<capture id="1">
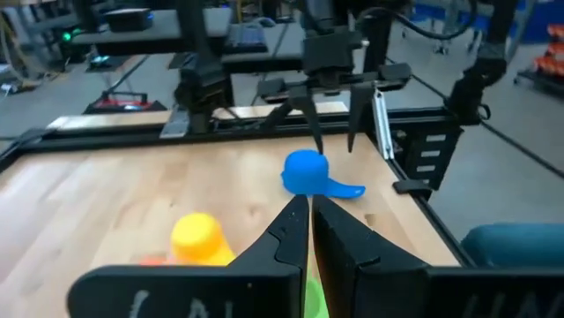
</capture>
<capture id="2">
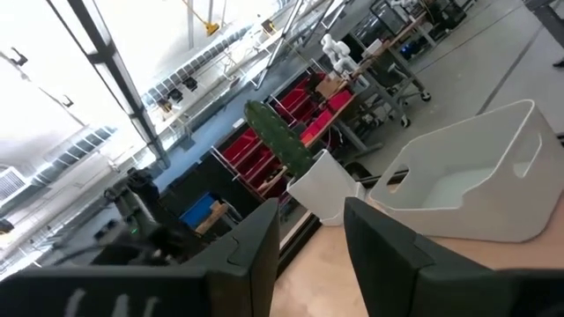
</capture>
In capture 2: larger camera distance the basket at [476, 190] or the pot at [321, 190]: The pot
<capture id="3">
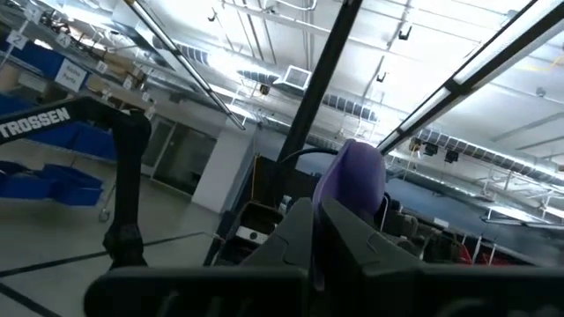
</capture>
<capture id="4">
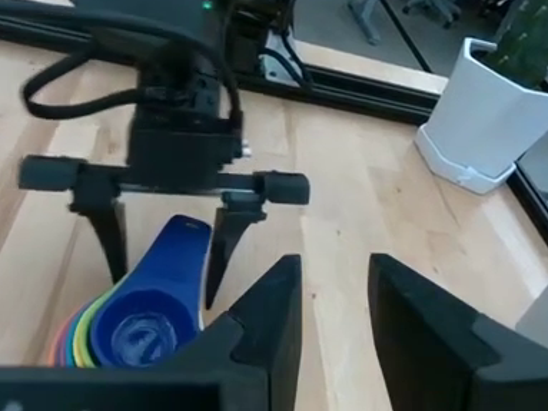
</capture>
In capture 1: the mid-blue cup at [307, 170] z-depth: 447 millimeters
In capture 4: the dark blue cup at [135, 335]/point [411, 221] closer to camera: The dark blue cup at [135, 335]
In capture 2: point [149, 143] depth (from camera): 3694 millimeters
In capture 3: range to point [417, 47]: 2537 millimeters
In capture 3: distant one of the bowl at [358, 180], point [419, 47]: Point [419, 47]
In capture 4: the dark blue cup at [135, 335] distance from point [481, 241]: 374 millimeters
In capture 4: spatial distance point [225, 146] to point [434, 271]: 258 millimeters
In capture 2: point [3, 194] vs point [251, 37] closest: Point [3, 194]
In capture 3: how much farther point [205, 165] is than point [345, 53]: 2061 millimeters
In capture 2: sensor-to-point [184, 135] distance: 4488 millimeters
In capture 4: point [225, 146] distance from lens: 267 millimeters
